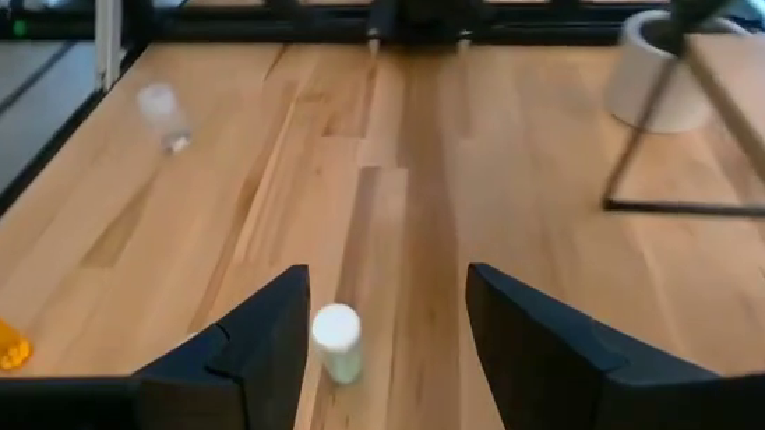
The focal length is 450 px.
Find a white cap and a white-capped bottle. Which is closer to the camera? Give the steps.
White cap: pixel (335, 323), depth ≈ 24.6 cm
White-capped bottle: pixel (158, 105), depth ≈ 41.8 cm
Depths: 24.6 < 41.8
Closer to the camera: white cap
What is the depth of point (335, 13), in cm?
58.6
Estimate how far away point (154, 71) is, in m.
0.557
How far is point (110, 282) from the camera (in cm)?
34.9
